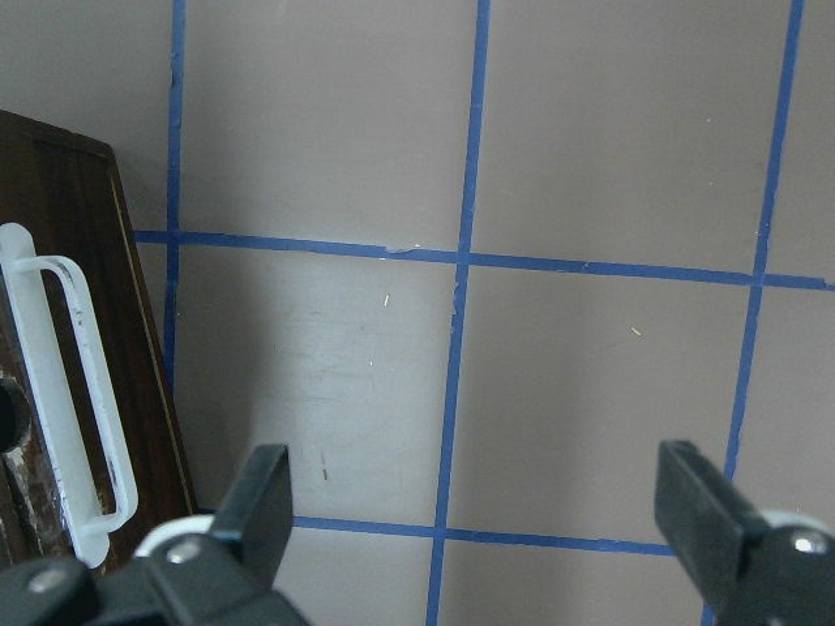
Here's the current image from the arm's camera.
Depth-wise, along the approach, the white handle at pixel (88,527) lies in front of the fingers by 0.17 meters.
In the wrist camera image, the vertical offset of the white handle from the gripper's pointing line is 0.12 meters down.
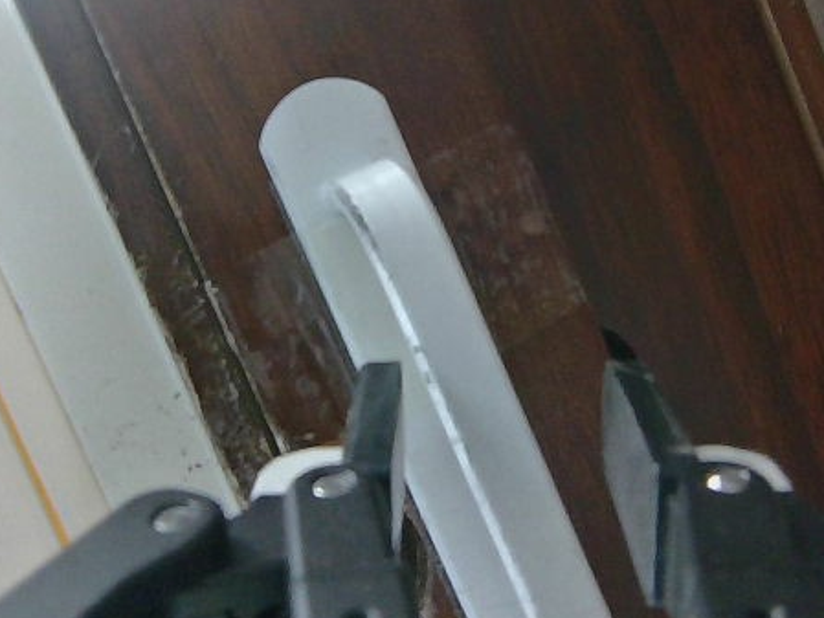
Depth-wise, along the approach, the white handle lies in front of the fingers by 0.03 meters.
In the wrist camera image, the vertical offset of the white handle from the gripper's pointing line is 0.02 meters up.
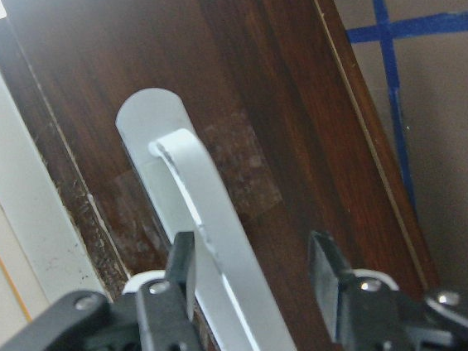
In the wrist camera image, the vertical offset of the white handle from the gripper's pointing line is 0.03 meters up.
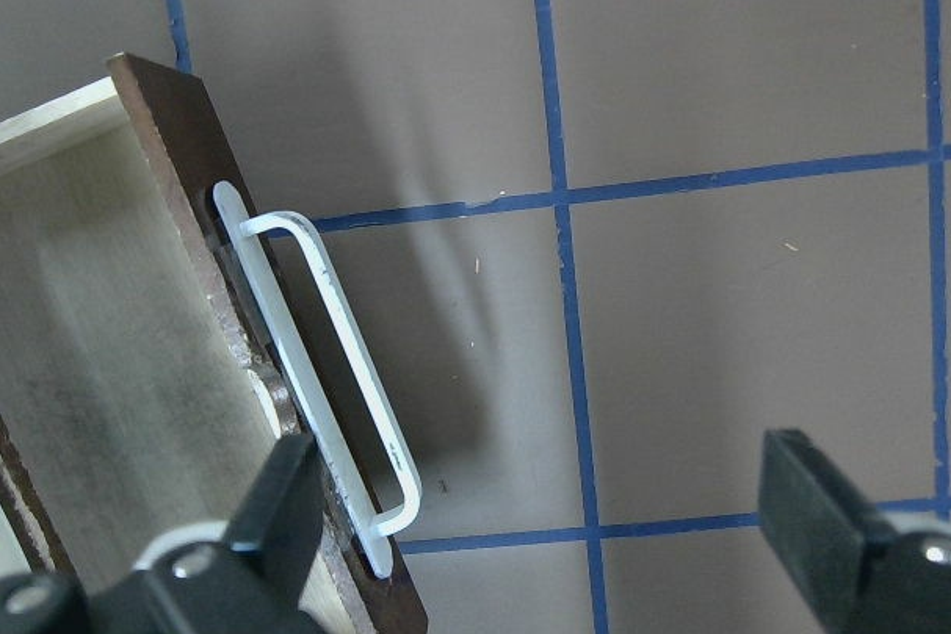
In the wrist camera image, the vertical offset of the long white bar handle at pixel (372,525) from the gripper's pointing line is 0.13 meters down.
